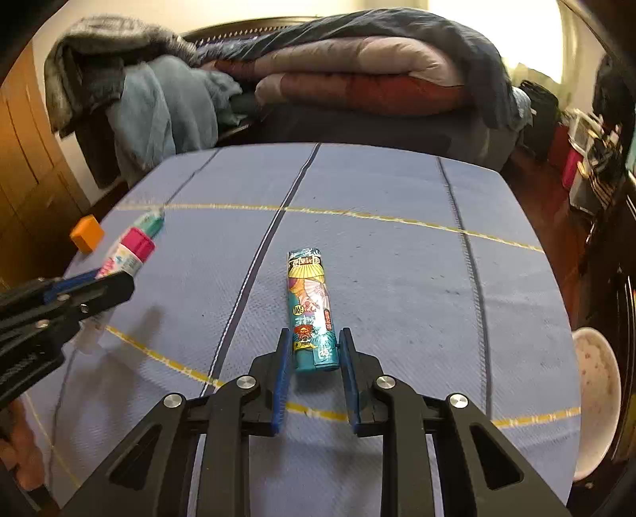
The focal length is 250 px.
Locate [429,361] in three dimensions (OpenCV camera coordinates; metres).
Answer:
(0.067, 0.051, 0.124)

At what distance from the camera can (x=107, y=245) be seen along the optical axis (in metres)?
0.226

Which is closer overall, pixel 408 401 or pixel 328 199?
pixel 408 401

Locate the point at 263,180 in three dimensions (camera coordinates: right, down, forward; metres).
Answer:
(-0.057, -0.104, 0.256)

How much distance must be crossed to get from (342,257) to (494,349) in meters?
0.127

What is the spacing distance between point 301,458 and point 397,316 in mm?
101

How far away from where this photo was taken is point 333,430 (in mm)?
107

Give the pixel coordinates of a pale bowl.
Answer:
(596, 397)

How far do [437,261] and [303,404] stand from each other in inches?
5.36

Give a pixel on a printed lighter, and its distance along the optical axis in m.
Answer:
(312, 310), 0.127 m

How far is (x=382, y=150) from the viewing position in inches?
11.24

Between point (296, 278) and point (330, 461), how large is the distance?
0.104 metres

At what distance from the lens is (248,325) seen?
15.0cm

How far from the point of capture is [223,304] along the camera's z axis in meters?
0.160

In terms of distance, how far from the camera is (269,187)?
246 mm

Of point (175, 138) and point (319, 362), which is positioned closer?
point (319, 362)

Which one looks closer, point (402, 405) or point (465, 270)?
point (402, 405)

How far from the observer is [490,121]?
0.271 meters

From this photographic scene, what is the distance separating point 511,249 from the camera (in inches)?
6.63
